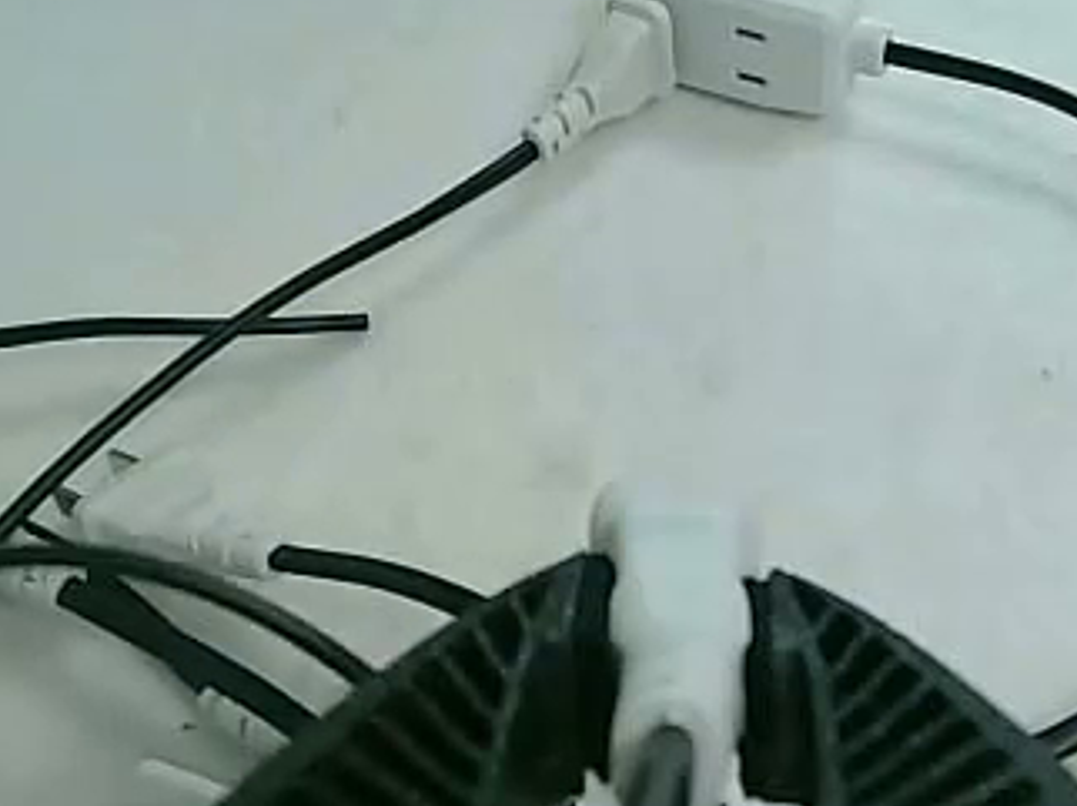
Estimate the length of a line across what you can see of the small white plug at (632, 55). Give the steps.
Real size ≈ 3.0 cm
Opposite edges: (577, 141), (662, 9)
Apparent size = √((662 - 577)² + (141 - 9)²) = 157 px
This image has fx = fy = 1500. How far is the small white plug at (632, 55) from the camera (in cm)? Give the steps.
Depth = focal length · real size / apparent size = 1500 · 3.0 / 157 = 28.7 cm
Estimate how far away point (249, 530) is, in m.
0.259
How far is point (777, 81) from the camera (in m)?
0.299
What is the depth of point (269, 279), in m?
0.294
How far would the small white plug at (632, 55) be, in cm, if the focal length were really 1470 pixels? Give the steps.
Depth = focal length · real size / apparent size = 1470 · 3.0 / 157 = 28.1 cm
